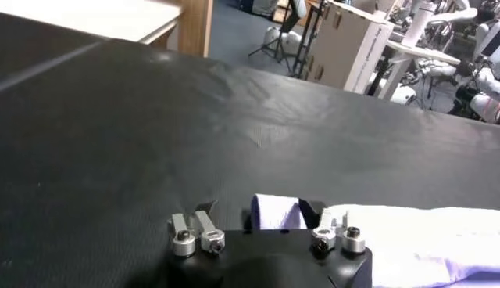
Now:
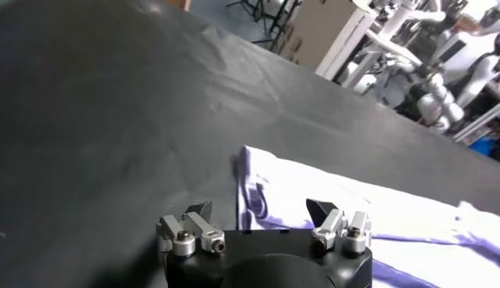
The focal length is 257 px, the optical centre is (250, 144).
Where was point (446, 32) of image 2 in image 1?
[483, 25]
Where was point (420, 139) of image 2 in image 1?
[473, 133]
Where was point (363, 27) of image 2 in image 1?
[382, 39]
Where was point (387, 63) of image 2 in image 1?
[423, 71]
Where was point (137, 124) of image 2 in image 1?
[140, 154]
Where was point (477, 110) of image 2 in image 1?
out of view
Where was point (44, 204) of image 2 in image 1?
[37, 236]
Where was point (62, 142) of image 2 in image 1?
[64, 177]
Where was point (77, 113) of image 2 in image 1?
[82, 150]
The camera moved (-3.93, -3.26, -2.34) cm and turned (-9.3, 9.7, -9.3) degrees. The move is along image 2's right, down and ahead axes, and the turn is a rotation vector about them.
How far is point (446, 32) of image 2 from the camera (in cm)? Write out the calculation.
Same point in image 1: (483, 25)
Lens distortion: small
With the camera's turn undone = (483, 25) rotated by (9.3, -9.7, 9.3) degrees = (445, 26)
Disparity in y = 26 - 32 = -6 px, too small to triangulate
Depth ≈ 189.6 cm
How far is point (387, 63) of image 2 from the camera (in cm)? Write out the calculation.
Same point in image 1: (423, 71)
Lens distortion: small
With the camera's turn undone = (423, 71) rotated by (9.3, -9.7, 9.3) degrees = (384, 58)
Disparity in y = 58 - 63 = -5 px, too small to triangulate
Depth ≈ 210.8 cm
